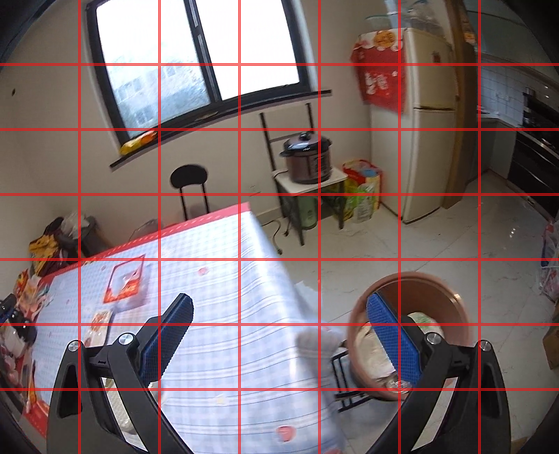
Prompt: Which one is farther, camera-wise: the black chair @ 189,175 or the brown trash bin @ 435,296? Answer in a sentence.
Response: That would be the black chair.

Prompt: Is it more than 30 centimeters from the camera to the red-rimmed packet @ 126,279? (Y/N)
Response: Y

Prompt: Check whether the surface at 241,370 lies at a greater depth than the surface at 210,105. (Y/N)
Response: N

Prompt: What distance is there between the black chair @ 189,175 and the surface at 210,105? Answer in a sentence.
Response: The distance is about 58.4 centimeters.

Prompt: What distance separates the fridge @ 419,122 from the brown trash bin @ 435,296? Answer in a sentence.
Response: I get 107.2 centimeters.

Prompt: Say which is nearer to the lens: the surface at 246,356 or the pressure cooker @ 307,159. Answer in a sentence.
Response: The closer one is the surface at 246,356.

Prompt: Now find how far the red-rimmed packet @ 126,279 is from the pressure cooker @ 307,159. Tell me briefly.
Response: Somewhere around 102.4 centimeters.

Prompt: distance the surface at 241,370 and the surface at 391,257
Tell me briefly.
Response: Around 125.3 centimeters, point to point.

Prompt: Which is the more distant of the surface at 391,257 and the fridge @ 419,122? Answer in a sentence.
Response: The surface at 391,257 is deeper.

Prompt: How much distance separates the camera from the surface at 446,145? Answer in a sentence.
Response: It's 107.4 centimeters away.

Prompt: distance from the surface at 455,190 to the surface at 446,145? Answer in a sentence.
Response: That's roughly 49.2 centimeters.

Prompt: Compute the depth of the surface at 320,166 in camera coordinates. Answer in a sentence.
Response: It's 116.3 centimeters away.

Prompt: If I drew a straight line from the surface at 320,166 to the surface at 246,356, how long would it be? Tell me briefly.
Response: ~107.5 centimeters

